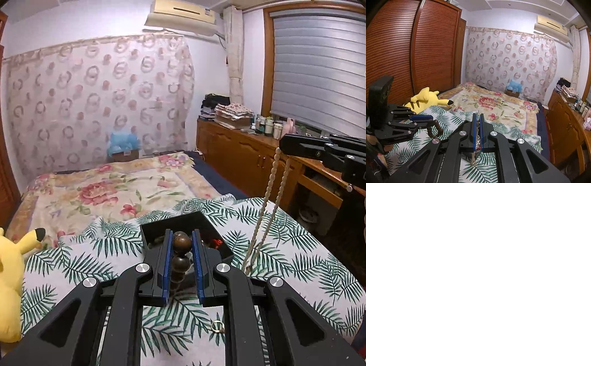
Input: Guess how far the slatted wardrobe near (x=408, y=56) is from the lens. Use m.
Output: 0.65 m
Input: How far back from the lens is pixel (x=505, y=74)? Use m.
Output: 1.98 m
Input: What is the direct line distance between pixel (x=470, y=88) and the slatted wardrobe near (x=408, y=56)? Use m.
Output: 1.11 m
Input: Between pixel (x=518, y=90) and pixel (x=471, y=72), how much farther out is the latter? Use m.
Output: 0.51 m
Input: Checking: how far is pixel (x=470, y=88) from my camera right now? Use m.
Output: 1.50 m
Input: Now determine: pixel (x=455, y=83) or pixel (x=521, y=117), which is farther from the camera?
Output: pixel (x=455, y=83)
